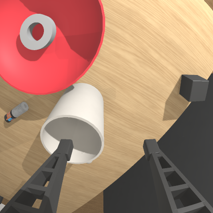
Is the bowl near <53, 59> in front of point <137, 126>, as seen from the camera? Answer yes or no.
Yes.

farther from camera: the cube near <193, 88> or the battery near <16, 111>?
The battery.

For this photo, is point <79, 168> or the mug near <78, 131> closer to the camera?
The mug near <78, 131>.

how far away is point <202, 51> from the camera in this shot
21.5 cm.

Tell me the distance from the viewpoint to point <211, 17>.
17.9 cm.

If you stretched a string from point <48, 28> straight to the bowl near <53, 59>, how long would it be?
5.6 cm.

